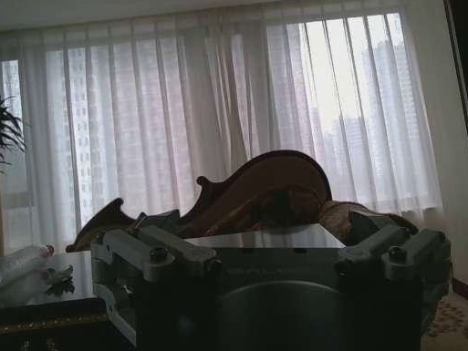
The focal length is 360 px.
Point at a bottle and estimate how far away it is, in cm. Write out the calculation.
Position in the image: (15, 264)
Opposite edges: (12, 252), (22, 276)
Apparent size = sqrt((22 - 12)^2 + (276 - 252)^2) = 26 px
True size: about 5.7 cm
Distance from the camera = focal length * true size / apparent size = 360 * 5.7 / 26 = 78.9 cm
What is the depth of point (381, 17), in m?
3.02
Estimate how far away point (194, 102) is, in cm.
291.2
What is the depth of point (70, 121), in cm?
286.2
